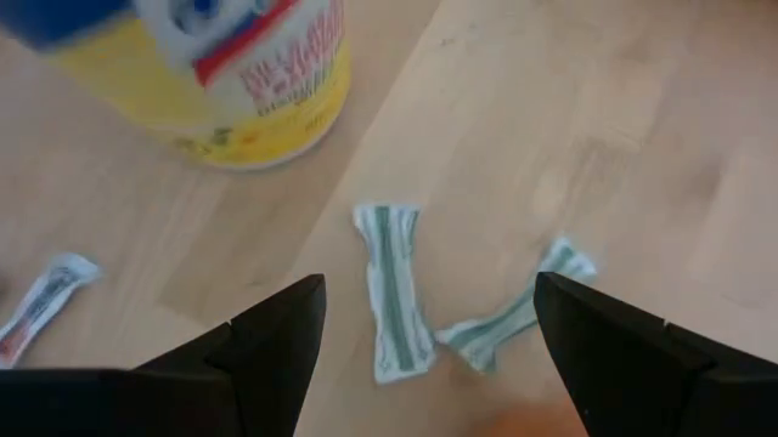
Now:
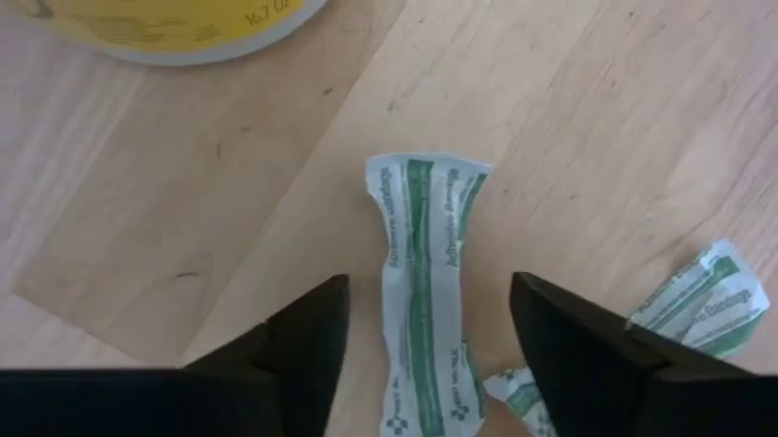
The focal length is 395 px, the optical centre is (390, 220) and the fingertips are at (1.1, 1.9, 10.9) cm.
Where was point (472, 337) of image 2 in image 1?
[424, 305]
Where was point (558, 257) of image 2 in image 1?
[470, 252]
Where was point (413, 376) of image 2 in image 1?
[392, 334]
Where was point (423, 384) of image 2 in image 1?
[398, 338]
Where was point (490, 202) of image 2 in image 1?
[426, 223]
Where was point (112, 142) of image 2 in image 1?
[214, 213]
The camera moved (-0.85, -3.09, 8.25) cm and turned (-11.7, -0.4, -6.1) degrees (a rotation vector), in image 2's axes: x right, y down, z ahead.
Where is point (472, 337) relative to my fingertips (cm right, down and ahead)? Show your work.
In image 1: (424, 305)
Lens distortion: small
With the camera's turn undone = (424, 305) rotated by (11.7, 0.4, 6.1) degrees = (421, 226)
Shift in y = 226 - 337 = -111 px
Pixels from centre = 226 - 220 = 6 px
Depth = (focal length · move down - pixels from centre · move ahead) / shift = (395 · (-3.09) - 6 · 8.25) / (-111) = (-1220.55 - 49.5) / (-111) = -1270.05 / (-111) = 11.4 cm
Right of the camera = (x - centre x) · depth / focal length = (472 - 390) · 11.4 / 395 = 2.4 cm
Down from the camera = (y - centre y) · depth / focal length = (337 - 220) · 11.4 / 395 = 3.4 cm
Offset = (right, down, depth) - fingertips = (2.4, 3.4, 11.4) - (1.1, 1.9, 10.9) = (1.3, 1.5, 0.5) cm
Between the fingers? maybe
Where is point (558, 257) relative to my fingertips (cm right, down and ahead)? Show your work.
In image 1: (470, 252)
Lens distortion: small
With the camera's turn undone = (470, 252) rotated by (11.7, 0.4, 6.1) degrees = (473, 180)
Shift in x = 473 - 558 = -85 px
Pixels from centre = 473 - 390 = 83 px
Depth = (focal length · move right - pixels from centre · move ahead) / shift = (395 · (-0.85) - 83 · 8.25) / (-85) = (-335.75 - 684.75) / (-85) = -1020.5 / (-85) = 12.0 cm
Right of the camera = (x - centre x) · depth / focal length = (558 - 390) · 12.0 / 395 = 5.1 cm
Down from the camera = (y - centre y) · depth / focal length = (257 - 220) · 12.0 / 395 = 1.1 cm
Offset = (right, down, depth) - fingertips = (5.1, 1.1, 12.0) - (1.1, 1.9, 10.9) = (4.0, -0.8, 1.1) cm
Between the fingers? maybe
